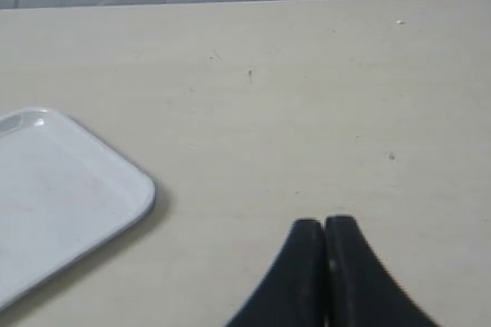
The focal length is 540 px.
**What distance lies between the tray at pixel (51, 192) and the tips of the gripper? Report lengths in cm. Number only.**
32.7

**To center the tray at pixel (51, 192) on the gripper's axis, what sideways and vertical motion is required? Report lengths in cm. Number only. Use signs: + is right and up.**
-18.7, -11.5

